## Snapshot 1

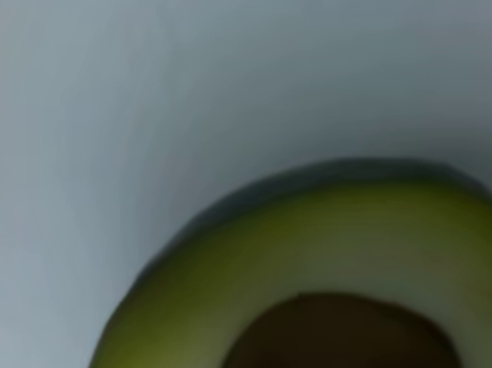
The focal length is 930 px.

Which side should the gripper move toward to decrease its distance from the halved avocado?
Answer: right
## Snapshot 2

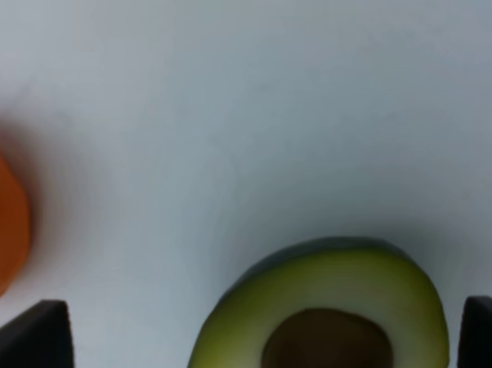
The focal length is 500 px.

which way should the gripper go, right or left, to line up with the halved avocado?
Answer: right
